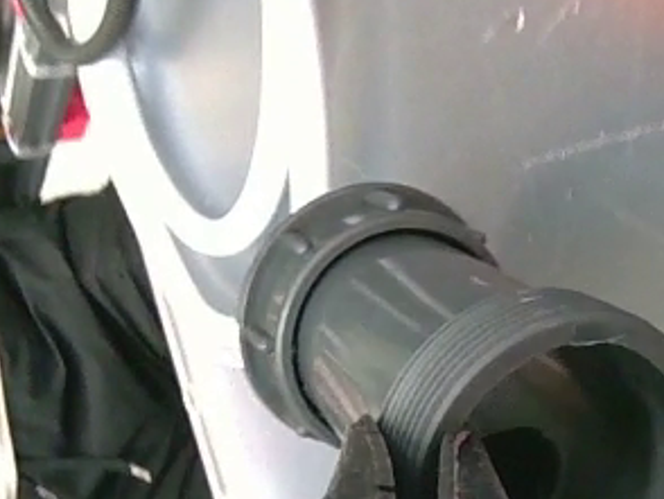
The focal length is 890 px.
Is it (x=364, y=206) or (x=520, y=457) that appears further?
(x=364, y=206)

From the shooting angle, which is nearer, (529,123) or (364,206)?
(364,206)

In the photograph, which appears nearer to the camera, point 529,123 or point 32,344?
point 529,123

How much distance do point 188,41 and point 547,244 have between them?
246 mm

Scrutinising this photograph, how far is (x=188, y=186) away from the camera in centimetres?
45.4

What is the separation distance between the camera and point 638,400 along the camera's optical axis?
0.15 metres

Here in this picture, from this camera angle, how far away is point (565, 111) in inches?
7.90

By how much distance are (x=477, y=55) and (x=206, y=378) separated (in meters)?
0.31

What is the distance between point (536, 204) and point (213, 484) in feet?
1.18

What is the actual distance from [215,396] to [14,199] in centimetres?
46.5

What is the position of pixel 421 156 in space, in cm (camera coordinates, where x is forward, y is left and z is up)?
(25.9, -2.6, 2.6)

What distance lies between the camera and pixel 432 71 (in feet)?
0.81

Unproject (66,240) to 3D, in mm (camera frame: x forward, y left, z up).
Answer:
(812, 230, 6)

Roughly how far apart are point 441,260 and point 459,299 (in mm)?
18

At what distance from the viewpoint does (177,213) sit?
1.451 ft

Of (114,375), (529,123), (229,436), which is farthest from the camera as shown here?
(114,375)

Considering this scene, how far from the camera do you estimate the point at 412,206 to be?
0.19 metres

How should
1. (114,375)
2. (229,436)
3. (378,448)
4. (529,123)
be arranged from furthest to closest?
1. (114,375)
2. (229,436)
3. (529,123)
4. (378,448)

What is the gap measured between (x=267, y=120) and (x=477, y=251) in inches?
5.56

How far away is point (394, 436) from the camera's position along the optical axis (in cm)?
13.7

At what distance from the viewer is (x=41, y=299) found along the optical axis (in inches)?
31.05

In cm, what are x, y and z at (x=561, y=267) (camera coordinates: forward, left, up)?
(21.2, -5.6, -0.4)

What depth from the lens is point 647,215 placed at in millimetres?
183
